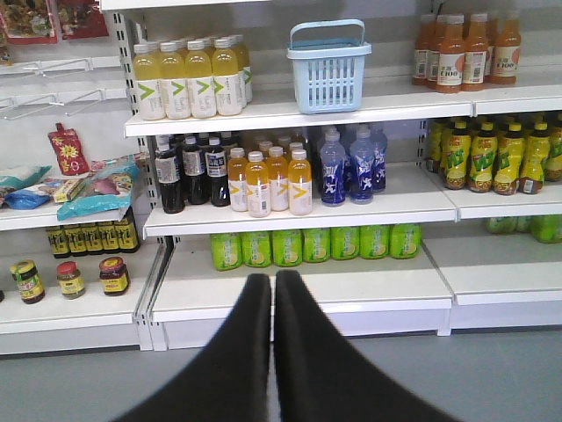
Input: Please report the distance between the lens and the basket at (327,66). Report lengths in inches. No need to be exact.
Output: 40 inches
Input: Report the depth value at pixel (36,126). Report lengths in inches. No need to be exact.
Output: 57 inches
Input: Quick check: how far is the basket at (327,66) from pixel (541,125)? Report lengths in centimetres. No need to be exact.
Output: 65 centimetres
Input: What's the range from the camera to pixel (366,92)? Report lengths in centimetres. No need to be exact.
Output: 128 centimetres
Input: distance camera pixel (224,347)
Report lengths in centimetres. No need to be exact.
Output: 8 centimetres
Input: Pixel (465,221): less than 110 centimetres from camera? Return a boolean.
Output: false
